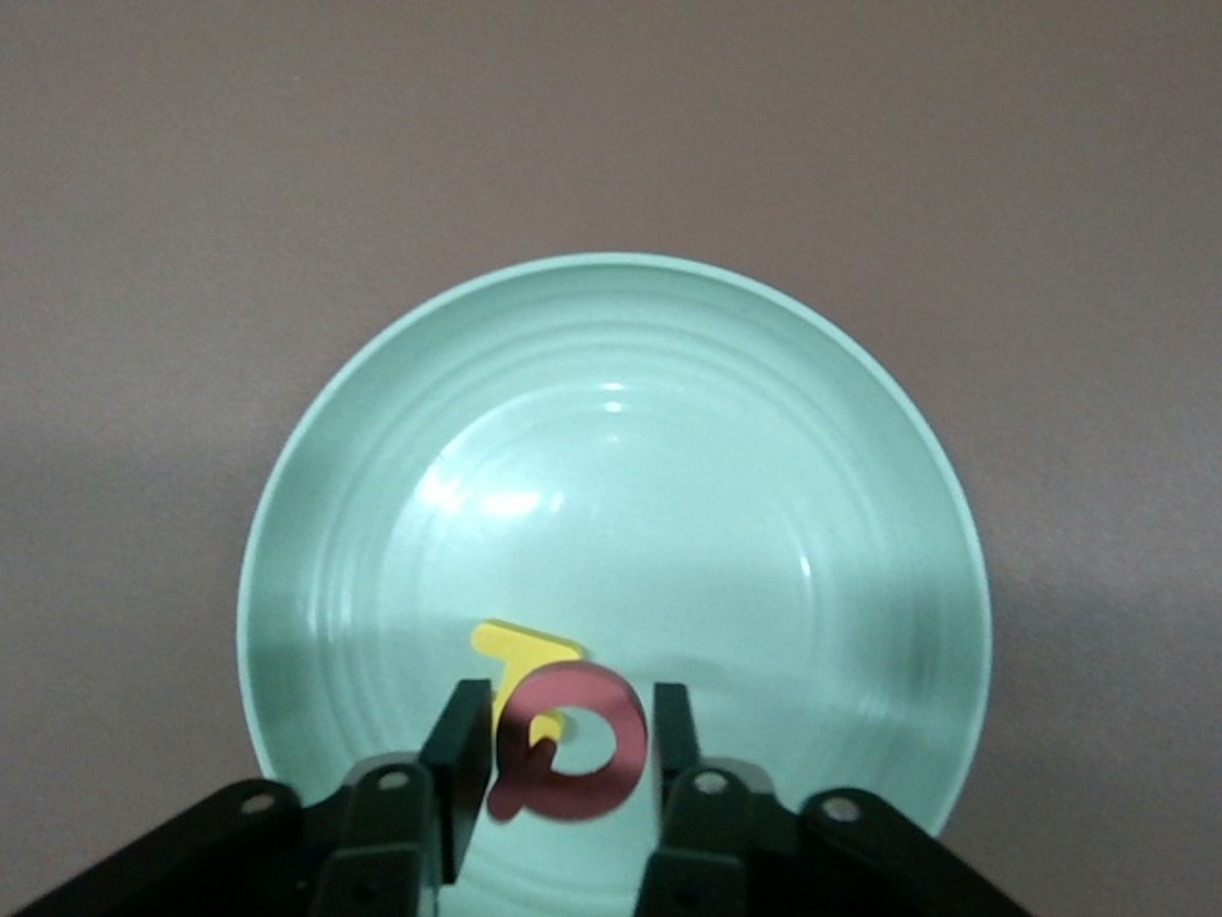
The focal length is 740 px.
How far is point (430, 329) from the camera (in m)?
0.207
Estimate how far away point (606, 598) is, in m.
0.215
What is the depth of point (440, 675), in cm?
21.4
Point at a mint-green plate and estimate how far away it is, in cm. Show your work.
Pixel: (631, 457)
Endpoints: (257, 516), (980, 552)
Size in pixels = sqrt((980 - 257)^2 + (552 - 516)^2) = 724 px
True size ≈ 19.2 cm
Depth = focal length * true size / size in pixels = 740 * 19.2 / 724 = 19.6 cm
